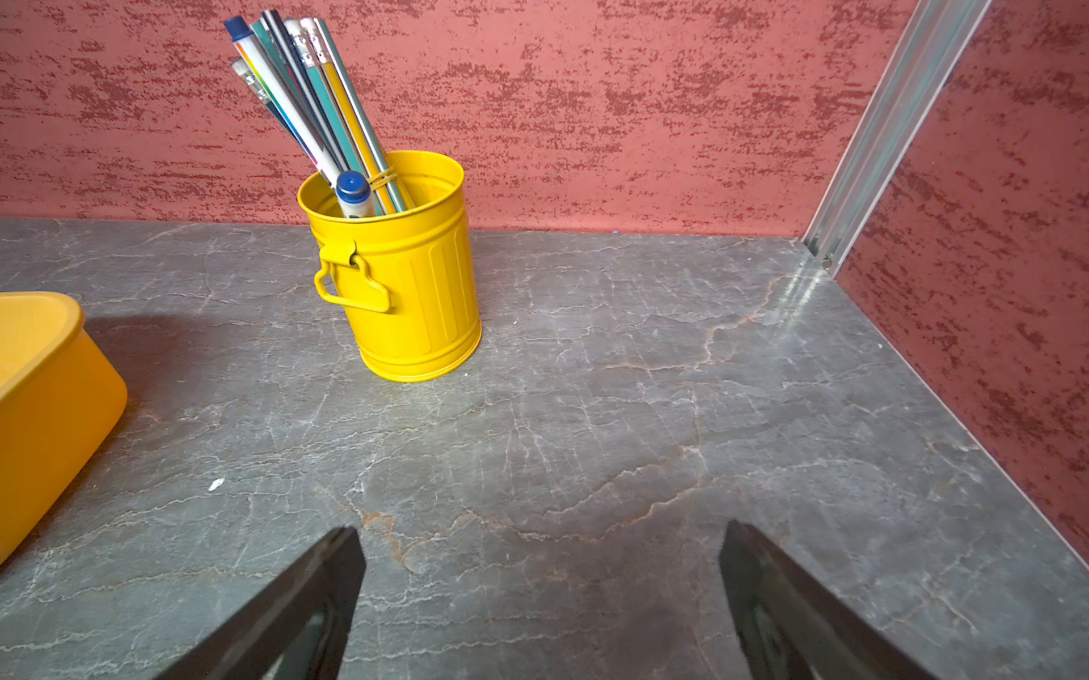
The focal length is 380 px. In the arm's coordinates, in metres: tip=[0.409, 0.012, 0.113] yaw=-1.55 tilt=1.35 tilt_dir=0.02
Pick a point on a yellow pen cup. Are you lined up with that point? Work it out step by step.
Yellow pen cup: at (418, 294)
Where the gripper would land, going straight down: (541, 664)
Error right in the picture: about -0.072 m
Error up in the picture: about 0.145 m
Picture right, in the arm's axes = (cos(yaw), sin(yaw)) = (cos(-1.55), sin(-1.55)) = (0.021, -1.000)
Picture up, in the arm's axes = (-sin(yaw), cos(yaw)) = (1.000, 0.021)
Move = error right * picture right + error up * picture up = -0.072 * (0.021, -1.000) + 0.145 * (1.000, 0.021) = (0.143, 0.075) m
Target = tip + move = (0.409, 0.012) + (0.143, 0.075) = (0.552, 0.087) m
Length of the move = sqrt(0.143^2 + 0.075^2) = 0.161 m
Lined up (within 0.02 m)? 0.161 >= 0.02, so no
